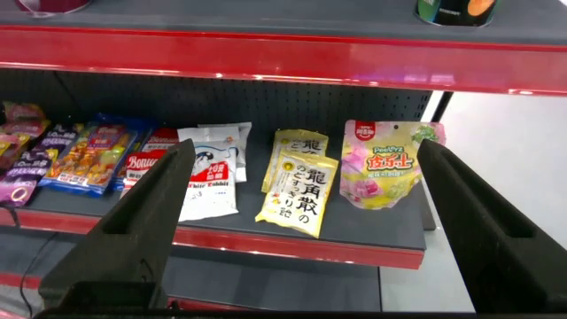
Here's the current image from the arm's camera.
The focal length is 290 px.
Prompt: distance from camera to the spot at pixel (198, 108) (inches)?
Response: about 30.3 in

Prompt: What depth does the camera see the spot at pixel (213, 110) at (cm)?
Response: about 76.8 cm

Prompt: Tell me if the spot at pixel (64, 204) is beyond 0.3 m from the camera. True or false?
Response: true

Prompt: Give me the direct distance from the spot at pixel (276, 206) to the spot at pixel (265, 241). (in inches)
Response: about 3.0 in

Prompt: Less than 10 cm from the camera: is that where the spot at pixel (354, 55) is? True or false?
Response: false

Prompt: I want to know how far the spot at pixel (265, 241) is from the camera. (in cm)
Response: about 59.6 cm

